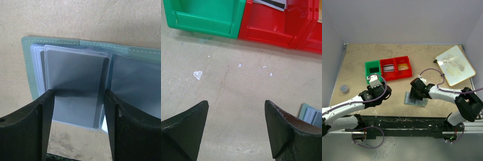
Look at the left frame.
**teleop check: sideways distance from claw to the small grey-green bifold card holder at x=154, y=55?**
Right 61 mm

